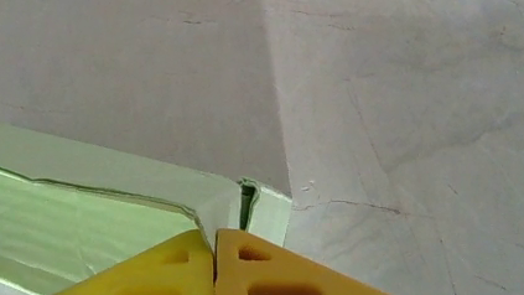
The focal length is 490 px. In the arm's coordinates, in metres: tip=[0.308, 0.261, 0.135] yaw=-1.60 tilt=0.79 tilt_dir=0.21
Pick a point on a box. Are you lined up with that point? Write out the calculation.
Box: pixel (3, 198)
Spot straight below the gripper: (278, 242)
Gap right in the image ~ -0.064 m
Gap up in the image ~ 0.013 m
Image right, in the arm's axes = (cos(yaw), sin(yaw)) = (cos(-1.60), sin(-1.60)) = (-0.029, -1.000)
Image up, in the arm's axes = (-sin(yaw), cos(yaw)) = (1.000, -0.029)
Move = gap right * image right + gap up * image up = -0.064 * (-0.029, -1.000) + 0.013 * (1.000, -0.029) = (0.015, 0.064) m
Target = tip + move = (0.308, 0.261) + (0.015, 0.064) = (0.323, 0.325) m
Length of the move = sqrt(0.015**2 + 0.064**2) = 0.066 m
Lined up (within 0.02 m)? 0.066 >= 0.02, so no
